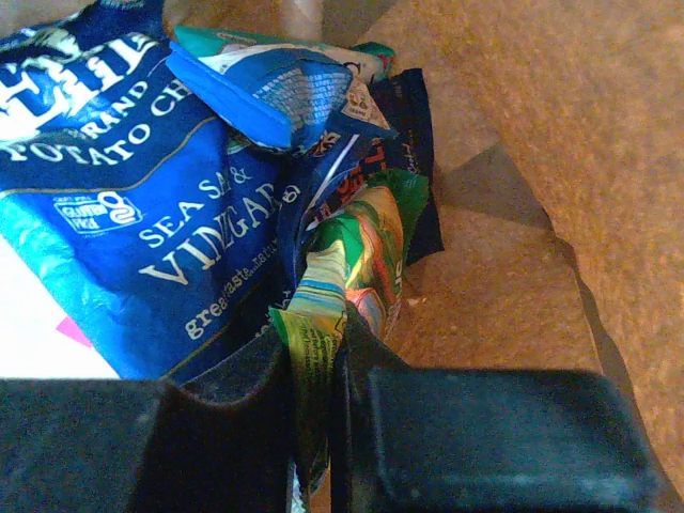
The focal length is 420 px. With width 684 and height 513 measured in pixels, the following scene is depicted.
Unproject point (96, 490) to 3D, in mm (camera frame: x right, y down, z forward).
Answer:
(-17, 16, 28)

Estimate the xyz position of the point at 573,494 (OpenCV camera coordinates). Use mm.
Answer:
(16, 16, 29)

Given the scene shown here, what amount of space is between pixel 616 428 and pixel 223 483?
0.042 m

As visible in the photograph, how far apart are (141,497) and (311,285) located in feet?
0.318

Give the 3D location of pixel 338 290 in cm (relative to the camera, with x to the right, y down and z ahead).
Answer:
(-0.1, 0.9, 12.7)

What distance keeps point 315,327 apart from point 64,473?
0.264 ft

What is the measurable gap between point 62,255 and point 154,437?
0.423 feet

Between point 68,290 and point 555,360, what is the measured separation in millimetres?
205

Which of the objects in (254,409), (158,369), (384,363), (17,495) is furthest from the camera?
(158,369)

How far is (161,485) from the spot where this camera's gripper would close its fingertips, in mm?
117

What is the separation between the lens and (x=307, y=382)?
0.335 ft

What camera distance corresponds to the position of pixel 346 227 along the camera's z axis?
0.499 feet

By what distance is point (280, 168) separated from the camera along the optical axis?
19.3 centimetres

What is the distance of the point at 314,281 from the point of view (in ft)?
0.419

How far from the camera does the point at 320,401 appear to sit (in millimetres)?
104

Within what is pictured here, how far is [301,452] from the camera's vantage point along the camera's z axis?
10.1 centimetres

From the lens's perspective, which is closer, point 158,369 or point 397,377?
point 397,377

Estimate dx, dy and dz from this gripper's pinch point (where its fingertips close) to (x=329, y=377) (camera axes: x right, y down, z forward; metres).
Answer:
(0.005, 0.012, -0.045)

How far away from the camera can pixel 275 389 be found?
7.3 cm

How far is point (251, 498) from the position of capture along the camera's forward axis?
0.064 metres

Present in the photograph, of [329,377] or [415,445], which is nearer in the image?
[415,445]

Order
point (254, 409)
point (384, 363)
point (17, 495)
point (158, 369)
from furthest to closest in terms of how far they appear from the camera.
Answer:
point (158, 369) > point (384, 363) > point (254, 409) > point (17, 495)

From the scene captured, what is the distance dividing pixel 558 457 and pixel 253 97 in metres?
0.155

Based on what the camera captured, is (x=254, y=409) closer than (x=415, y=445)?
No

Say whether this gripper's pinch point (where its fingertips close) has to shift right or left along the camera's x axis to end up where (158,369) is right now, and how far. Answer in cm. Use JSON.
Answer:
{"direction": "left", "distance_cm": 5.1}

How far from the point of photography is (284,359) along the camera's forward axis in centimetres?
9.3
